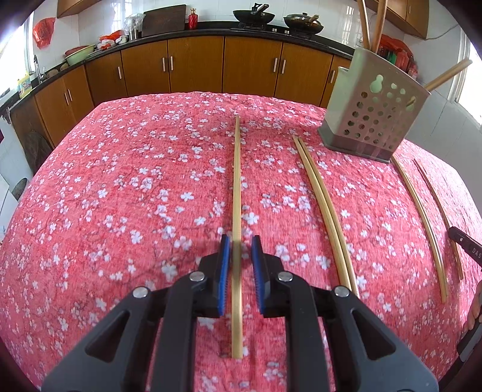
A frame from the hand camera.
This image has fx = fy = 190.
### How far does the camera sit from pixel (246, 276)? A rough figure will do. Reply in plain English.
The range from the camera to pixel (246, 276) is 12 centimetres.

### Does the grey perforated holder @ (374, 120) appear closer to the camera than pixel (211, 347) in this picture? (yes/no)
no

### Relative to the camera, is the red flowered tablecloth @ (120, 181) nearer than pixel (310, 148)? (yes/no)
yes

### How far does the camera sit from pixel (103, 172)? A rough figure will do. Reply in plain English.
The depth of pixel (103, 172) is 16 centimetres.

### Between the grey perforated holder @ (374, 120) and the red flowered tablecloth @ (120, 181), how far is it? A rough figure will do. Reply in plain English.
The distance from the red flowered tablecloth @ (120, 181) to the grey perforated holder @ (374, 120) is 30 centimetres.

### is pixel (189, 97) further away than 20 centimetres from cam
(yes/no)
yes

